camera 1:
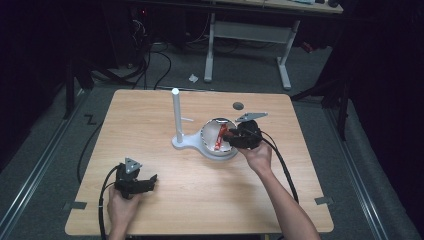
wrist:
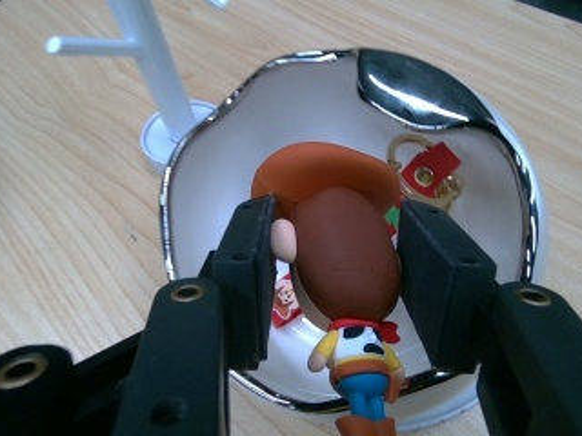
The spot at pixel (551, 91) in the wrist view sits two hundred sixty-nine millimetres from the camera.
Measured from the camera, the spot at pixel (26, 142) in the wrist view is two hundred ninety-six millimetres away.
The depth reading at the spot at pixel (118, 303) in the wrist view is two hundred twenty millimetres.
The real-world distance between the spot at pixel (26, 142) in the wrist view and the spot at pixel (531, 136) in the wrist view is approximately three hundred fifty-four millimetres.
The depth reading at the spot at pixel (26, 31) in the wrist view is three hundred seventy-three millimetres.
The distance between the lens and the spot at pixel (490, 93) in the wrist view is two hundred seventy-four millimetres.
